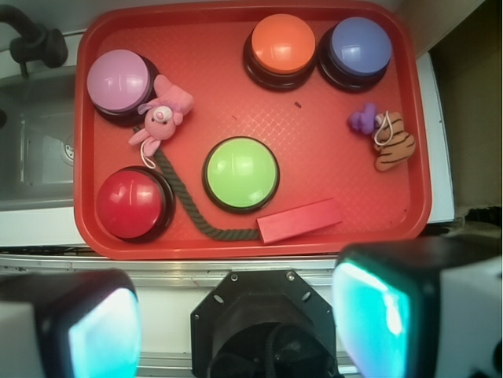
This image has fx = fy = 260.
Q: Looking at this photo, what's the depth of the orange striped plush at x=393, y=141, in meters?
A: 0.278
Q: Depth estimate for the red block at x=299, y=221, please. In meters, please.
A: 0.285
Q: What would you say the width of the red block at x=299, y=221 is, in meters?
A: 0.028
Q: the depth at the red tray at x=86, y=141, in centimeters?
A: 29.4
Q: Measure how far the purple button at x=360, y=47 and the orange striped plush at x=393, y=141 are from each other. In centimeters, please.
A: 11.3
